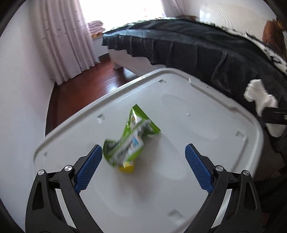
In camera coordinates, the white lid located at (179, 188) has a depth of 0.156 m.
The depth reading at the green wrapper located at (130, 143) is 0.186 m.
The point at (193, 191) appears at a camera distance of 0.145 m.
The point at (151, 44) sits 0.454 m from the camera.
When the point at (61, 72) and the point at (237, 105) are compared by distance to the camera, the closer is the point at (237, 105).
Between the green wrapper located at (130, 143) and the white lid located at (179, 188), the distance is 0.119 m.
